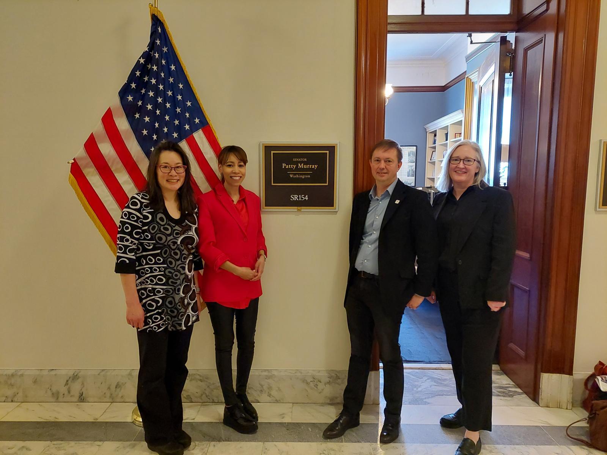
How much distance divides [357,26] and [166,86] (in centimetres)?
118

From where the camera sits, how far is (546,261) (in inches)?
94.4

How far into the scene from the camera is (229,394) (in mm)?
2223

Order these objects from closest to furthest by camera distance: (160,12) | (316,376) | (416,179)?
(160,12) < (316,376) < (416,179)

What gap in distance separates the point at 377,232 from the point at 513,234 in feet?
2.21

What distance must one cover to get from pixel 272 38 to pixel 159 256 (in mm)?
1471

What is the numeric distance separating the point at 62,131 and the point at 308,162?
155 centimetres

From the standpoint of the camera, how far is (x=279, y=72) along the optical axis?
235 cm

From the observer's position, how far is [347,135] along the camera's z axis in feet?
7.80

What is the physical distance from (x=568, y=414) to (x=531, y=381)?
25 cm

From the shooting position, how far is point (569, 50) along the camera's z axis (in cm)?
224

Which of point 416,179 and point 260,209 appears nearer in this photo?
point 260,209

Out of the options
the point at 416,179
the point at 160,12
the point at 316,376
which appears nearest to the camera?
the point at 160,12

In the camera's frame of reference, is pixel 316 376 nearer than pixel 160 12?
No

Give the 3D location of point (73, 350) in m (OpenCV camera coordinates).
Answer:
(-1.52, 0.82, 2.53)

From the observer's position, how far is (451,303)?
2.07m

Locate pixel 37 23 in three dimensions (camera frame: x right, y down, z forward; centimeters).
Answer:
(-163, -125, 233)

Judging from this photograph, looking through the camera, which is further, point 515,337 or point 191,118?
point 515,337

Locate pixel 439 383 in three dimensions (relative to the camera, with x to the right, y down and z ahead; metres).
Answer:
(1.01, 1.17, 2.84)

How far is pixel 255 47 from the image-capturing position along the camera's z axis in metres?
2.33

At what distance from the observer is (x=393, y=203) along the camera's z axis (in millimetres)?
2023

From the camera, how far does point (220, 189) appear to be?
2094mm

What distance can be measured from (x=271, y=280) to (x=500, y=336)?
1.88m
